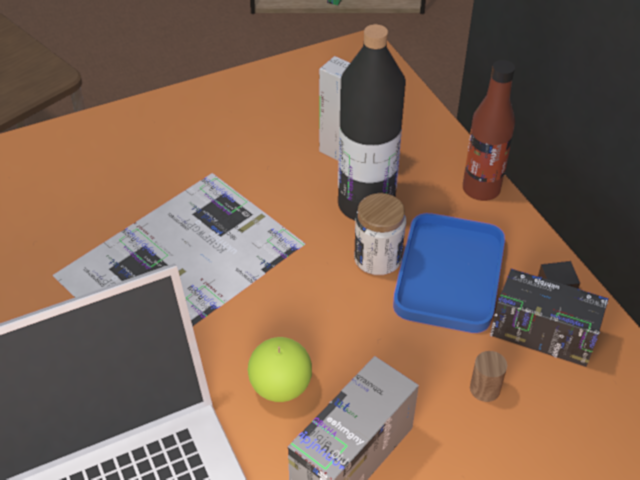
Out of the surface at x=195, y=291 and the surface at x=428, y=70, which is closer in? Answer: The surface at x=195, y=291
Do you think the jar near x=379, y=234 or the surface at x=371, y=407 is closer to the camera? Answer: The surface at x=371, y=407
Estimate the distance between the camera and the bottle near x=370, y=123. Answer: Around 1.25 m
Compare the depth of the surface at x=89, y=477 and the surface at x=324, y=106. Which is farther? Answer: The surface at x=324, y=106
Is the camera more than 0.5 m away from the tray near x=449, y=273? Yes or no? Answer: Yes
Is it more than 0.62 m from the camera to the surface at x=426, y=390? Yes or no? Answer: Yes
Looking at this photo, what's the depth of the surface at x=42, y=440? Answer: Around 1.08 m
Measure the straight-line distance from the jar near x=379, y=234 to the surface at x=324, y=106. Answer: Around 0.26 m
